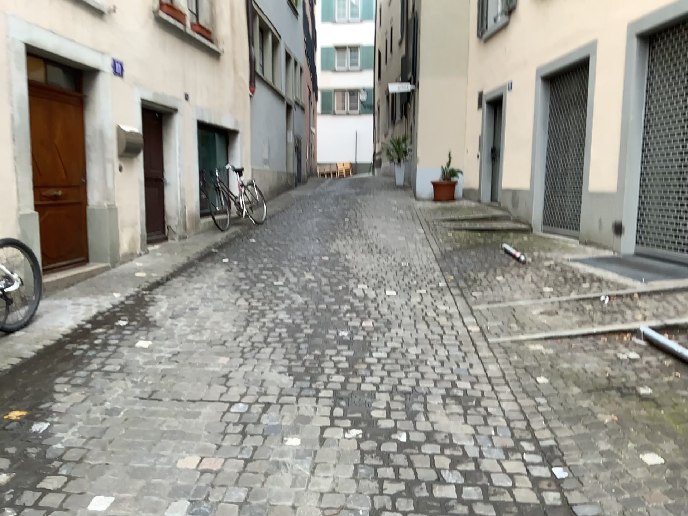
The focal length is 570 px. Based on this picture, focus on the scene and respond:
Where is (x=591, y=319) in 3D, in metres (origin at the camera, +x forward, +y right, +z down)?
(4.31, 1.91, 0.47)

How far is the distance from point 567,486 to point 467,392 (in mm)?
911

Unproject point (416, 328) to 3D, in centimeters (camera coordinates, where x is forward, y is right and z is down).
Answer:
(430, 59, 52)

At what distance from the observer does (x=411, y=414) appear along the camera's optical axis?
2973 millimetres

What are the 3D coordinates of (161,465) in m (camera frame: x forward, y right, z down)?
(2.49, -0.77, 0.90)

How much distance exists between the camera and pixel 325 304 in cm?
487

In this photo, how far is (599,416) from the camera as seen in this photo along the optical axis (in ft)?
9.51

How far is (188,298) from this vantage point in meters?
4.99

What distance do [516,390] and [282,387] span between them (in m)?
1.34

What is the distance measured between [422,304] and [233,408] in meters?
2.33

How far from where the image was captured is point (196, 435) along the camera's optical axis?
2736mm

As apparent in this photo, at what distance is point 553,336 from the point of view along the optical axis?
405cm

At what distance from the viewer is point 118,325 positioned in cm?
424

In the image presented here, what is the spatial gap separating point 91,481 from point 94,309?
8.21ft

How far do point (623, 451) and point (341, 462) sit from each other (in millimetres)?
1279

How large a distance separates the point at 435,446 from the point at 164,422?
4.40 ft

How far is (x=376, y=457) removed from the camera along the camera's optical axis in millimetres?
2576

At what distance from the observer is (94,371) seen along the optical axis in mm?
3424
